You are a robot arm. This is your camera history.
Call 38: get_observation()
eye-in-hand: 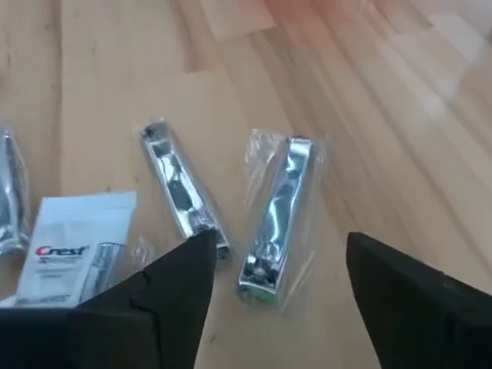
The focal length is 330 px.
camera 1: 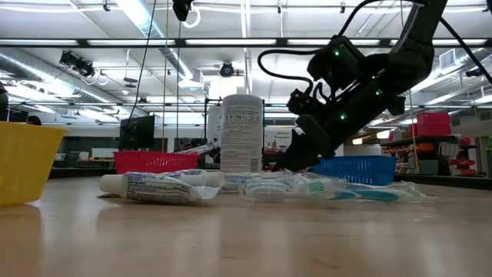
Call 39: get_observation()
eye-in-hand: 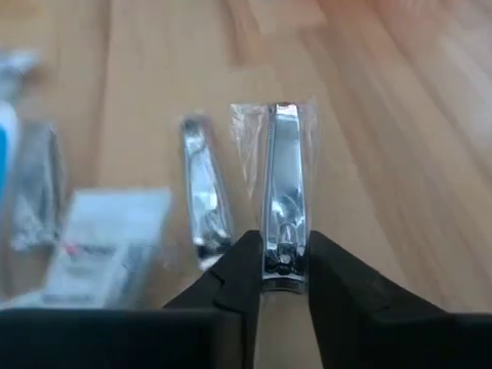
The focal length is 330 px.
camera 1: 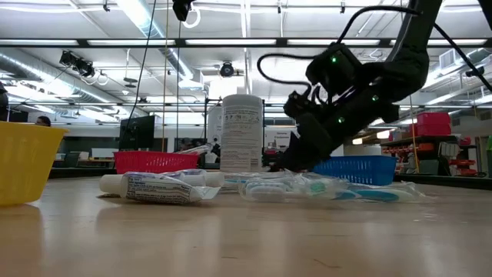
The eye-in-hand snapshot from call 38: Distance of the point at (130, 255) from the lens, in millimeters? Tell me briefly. Somewhere near 134 mm.
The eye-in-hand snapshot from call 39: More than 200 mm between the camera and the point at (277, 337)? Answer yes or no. No.
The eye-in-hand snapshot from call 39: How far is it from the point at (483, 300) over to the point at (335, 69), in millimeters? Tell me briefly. Roughly 126 mm.
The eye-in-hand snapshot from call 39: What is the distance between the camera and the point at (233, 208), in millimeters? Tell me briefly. 133 mm, roughly.
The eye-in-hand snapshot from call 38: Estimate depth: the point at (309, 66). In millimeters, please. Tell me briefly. Close to 191 mm.
